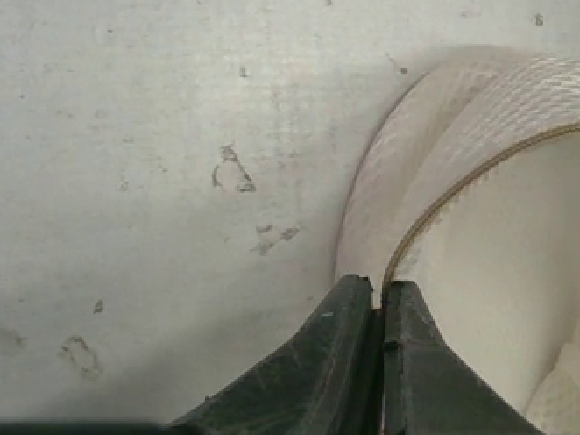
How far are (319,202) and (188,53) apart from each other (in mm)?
55

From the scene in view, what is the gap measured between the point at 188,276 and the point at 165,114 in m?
0.04

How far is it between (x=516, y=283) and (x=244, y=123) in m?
0.12

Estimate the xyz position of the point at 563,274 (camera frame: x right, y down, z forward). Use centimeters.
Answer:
(10.5, 2.2, 28.1)

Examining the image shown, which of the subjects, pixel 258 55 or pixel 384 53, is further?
pixel 384 53

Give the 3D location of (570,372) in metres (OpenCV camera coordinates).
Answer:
(0.102, 0.057, 0.264)

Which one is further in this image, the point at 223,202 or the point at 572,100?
the point at 223,202

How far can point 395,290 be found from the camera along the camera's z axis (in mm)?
132

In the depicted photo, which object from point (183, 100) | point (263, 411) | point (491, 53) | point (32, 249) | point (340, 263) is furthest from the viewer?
point (491, 53)

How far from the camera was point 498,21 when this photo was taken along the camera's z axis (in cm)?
27.4

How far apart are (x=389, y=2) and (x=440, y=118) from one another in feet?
0.13

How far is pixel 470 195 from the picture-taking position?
10.06 inches

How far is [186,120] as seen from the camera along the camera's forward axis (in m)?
0.20

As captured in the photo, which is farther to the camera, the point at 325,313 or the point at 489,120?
the point at 489,120

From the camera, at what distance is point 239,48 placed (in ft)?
0.69

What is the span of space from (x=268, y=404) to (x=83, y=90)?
121 millimetres

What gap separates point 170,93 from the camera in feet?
0.65

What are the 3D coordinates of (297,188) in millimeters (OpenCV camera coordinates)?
(3, -8, 218)

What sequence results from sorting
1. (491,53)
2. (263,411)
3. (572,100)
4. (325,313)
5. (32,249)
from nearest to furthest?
1. (263,411)
2. (325,313)
3. (572,100)
4. (32,249)
5. (491,53)

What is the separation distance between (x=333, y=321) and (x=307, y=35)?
0.13 meters

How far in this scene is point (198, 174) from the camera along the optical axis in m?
0.20

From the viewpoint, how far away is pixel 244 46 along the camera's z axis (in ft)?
0.69

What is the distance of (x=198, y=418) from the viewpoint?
0.08 m
